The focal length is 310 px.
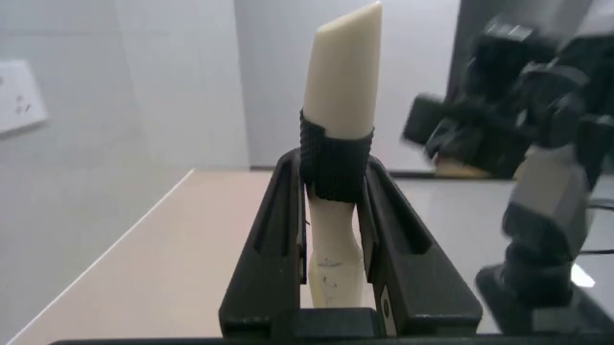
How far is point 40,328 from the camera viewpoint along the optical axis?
406mm

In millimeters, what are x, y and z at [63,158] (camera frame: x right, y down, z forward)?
(-383, -28, 490)

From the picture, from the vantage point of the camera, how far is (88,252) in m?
0.55

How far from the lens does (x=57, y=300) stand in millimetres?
449

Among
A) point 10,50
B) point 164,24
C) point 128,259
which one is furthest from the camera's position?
point 164,24

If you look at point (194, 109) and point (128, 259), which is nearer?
point (128, 259)

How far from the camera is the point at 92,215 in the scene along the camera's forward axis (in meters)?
0.56

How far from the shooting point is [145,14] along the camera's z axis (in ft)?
2.18

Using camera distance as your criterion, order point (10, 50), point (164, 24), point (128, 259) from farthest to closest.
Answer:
point (164, 24), point (128, 259), point (10, 50)

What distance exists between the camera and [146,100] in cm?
69.6

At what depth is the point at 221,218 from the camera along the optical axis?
665 millimetres

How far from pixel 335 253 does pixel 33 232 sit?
0.53m

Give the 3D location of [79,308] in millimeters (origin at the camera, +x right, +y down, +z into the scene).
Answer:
(-322, 190, 438)

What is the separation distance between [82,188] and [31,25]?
0.26m

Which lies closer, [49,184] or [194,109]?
[49,184]

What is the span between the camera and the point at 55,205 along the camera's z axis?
1.576 ft

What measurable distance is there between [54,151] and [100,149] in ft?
0.33

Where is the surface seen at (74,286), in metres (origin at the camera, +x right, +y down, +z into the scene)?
(-0.355, 0.172, 0.474)

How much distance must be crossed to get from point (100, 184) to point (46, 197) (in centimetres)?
11.5

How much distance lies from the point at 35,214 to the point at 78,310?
154 millimetres

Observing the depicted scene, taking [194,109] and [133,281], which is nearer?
[133,281]

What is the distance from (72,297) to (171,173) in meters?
0.41

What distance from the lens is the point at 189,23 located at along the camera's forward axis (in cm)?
83.2
